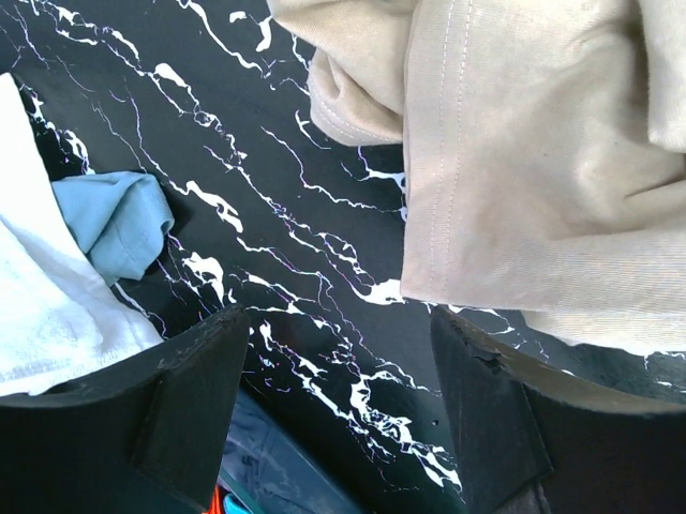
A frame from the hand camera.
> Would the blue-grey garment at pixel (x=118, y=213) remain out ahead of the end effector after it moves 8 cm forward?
yes
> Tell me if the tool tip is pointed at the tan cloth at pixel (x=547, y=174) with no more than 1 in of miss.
no
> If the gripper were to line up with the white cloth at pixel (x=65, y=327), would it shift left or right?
Going by the photo, left.
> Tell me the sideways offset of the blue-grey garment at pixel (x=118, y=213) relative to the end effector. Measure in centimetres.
16.9 cm left, more or less.
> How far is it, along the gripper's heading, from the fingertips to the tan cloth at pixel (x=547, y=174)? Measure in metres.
That'd be 0.034 m.
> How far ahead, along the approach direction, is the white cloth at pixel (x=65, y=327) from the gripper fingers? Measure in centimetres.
Estimated 4.7 cm.
